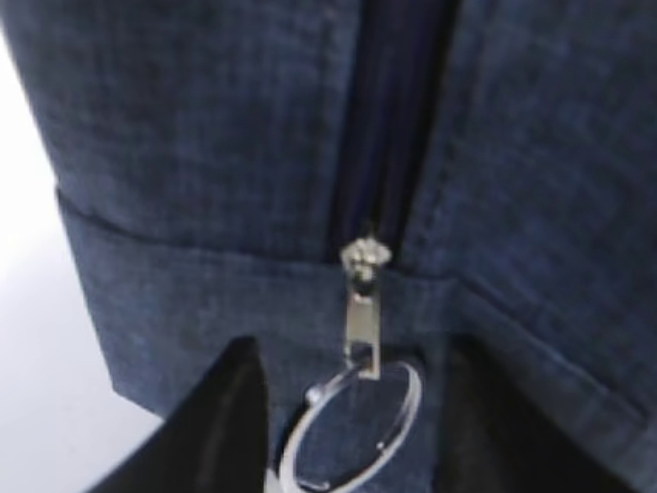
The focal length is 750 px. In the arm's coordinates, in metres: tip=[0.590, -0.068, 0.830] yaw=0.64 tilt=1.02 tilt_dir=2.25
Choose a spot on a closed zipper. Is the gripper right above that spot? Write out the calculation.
Closed zipper: pixel (390, 59)
Where the gripper would land: (348, 388)
Gap right in the picture ~ 0.009 m
Gap up in the picture ~ 0.015 m
Picture right, in the arm's axes = (cos(yaw), sin(yaw)) = (cos(0.64), sin(0.64)) = (0.802, 0.597)
Picture up, in the arm's axes = (-sin(yaw), cos(yaw)) = (-0.597, 0.802)
Move = gap right * picture right + gap up * picture up = 0.009 * (0.802, 0.597) + 0.015 * (-0.597, 0.802) = (-0.002, 0.017) m
New position = tip + move = (0.590, -0.068) + (-0.002, 0.017) = (0.588, -0.051) m
Length of the move = sqrt((-0.002)**2 + 0.017**2) = 0.017 m
Lined up (within 0.02 m)? 0.017 < 0.02, so yes
